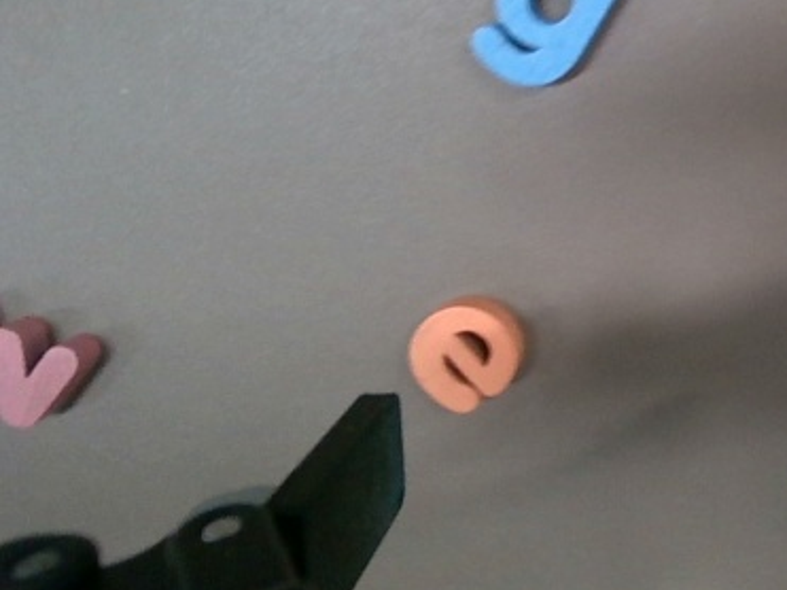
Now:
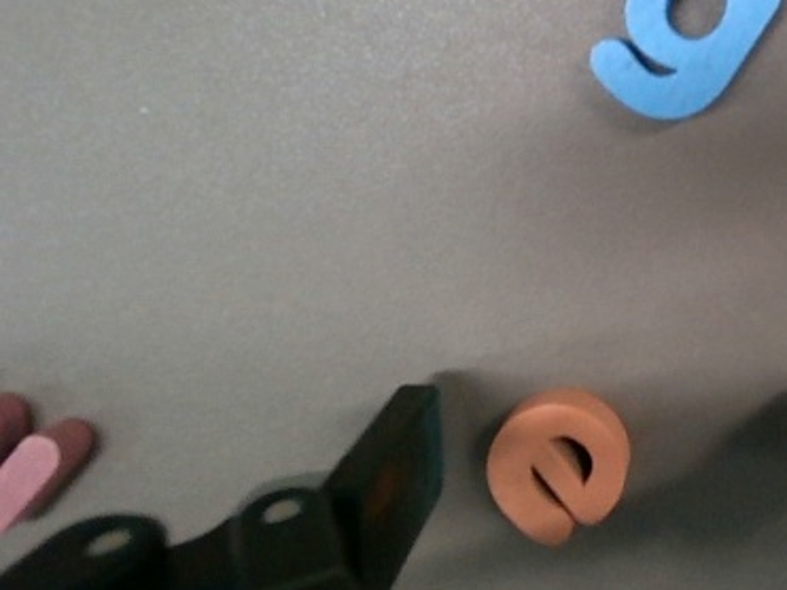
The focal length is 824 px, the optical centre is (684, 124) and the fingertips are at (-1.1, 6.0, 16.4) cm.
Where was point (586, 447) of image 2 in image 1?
[485, 338]
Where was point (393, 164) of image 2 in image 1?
[326, 127]
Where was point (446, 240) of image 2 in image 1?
[370, 185]
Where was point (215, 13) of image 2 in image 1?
[176, 12]
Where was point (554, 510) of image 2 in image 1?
[463, 387]
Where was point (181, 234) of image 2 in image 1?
[161, 187]
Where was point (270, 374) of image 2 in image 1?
[239, 294]
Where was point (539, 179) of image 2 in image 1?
[440, 135]
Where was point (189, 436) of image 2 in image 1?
[179, 344]
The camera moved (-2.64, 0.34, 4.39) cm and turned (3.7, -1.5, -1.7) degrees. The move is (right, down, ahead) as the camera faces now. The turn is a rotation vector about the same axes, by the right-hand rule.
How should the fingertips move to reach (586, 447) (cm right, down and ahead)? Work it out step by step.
Match in image 1: (485, 338)
Lens distortion: small
Corrected for the turn = (485, 338) rotated by (-3.7, 1.5, 1.7) degrees = (497, 389)
Parallax in x = 497 - 586 = -89 px
Pixels from centre = 497 - 684 = -187 px
Depth = (focal length * move right - pixels from centre * move ahead) / parallax = (824 * (-2.64) - (-187) * 4.39) / (-89) = (-2175.36 - (-820.93)) / (-89) = -1354.43 / (-89) = 15.2 cm
Right of the camera = (x - centre x) * depth / focal length = (586 - 684) * 15.2 / 824 = -1.8 cm
Down from the camera = (y - centre y) * depth / focal length = (447 - 124) * 15.2 / 824 = 6.0 cm
From the fingertips = (right, down, depth) - fingertips = (-1.8, 6.0, 15.2) - (-1.1, 6.0, 16.4) = (-0.7, 0.0, -1.2) cm
If I closed now, would that point be between the fingertips? yes
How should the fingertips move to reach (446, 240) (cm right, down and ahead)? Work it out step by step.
Match in image 1: (370, 185)
Lens distortion: small
Corrected for the turn = (370, 185) rotated by (-3.7, 1.5, 1.7) degrees = (390, 229)
Parallax in x = 390 - 446 = -56 px
Pixels from centre = 390 - 684 = -294 px
Depth = (focal length * move right - pixels from centre * move ahead) / parallax = (824 * (-2.64) - (-294) * 4.39) / (-56) = (-2175.36 - (-1290.66)) / (-56) = -884.7 / (-56) = 15.8 cm
Right of the camera = (x - centre x) * depth / focal length = (446 - 684) * 15.8 / 824 = -4.6 cm
Down from the camera = (y - centre y) * depth / focal length = (240 - 124) * 15.8 / 824 = 2.2 cm
From the fingertips = (right, down, depth) - fingertips = (-4.6, 2.2, 15.8) - (-1.1, 6.0, 16.4) = (-3.5, -3.8, -0.6) cm
If I closed now, would that point be between the fingertips? no
